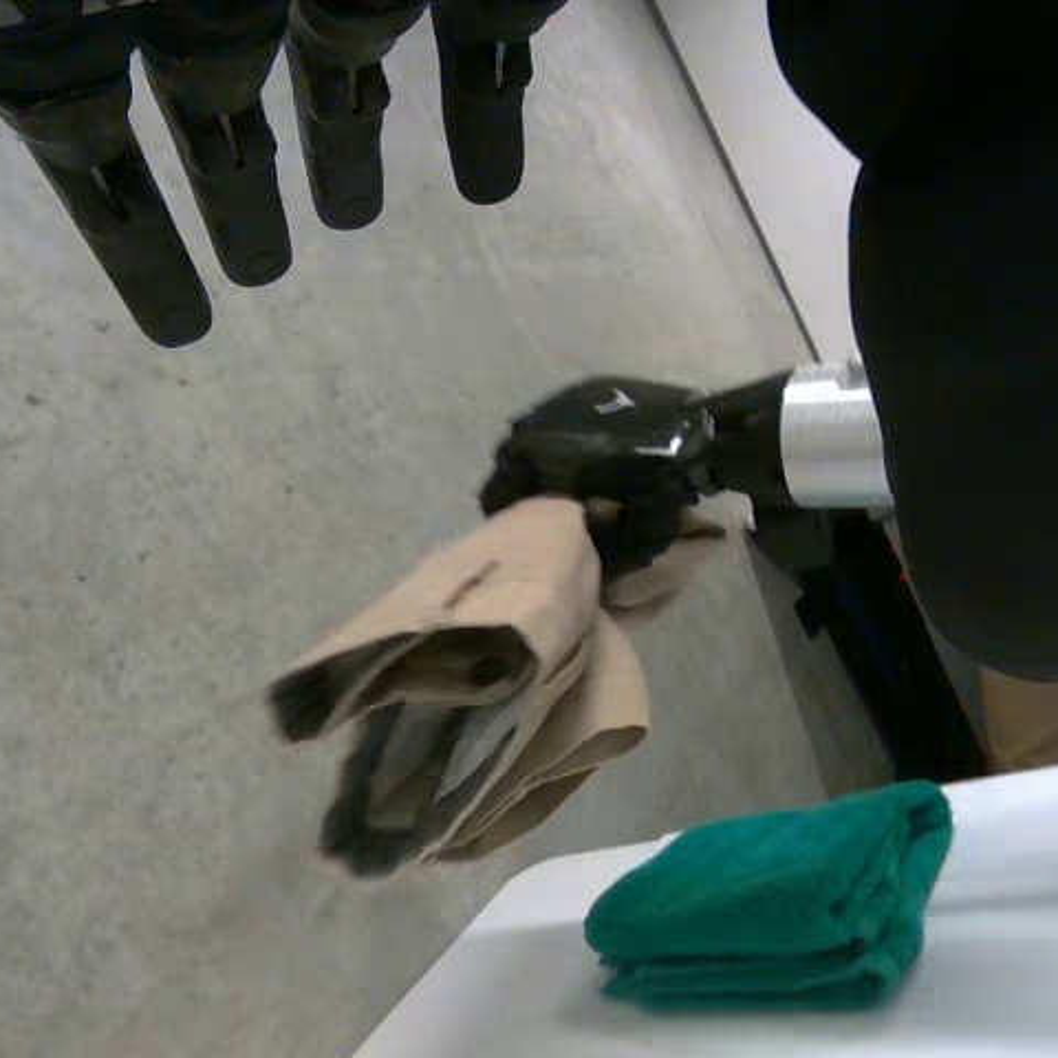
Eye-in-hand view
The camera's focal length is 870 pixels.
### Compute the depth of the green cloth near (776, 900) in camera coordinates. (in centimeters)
Its depth is about 52.0 centimeters.

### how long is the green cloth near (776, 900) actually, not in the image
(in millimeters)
Roughly 229 millimeters.

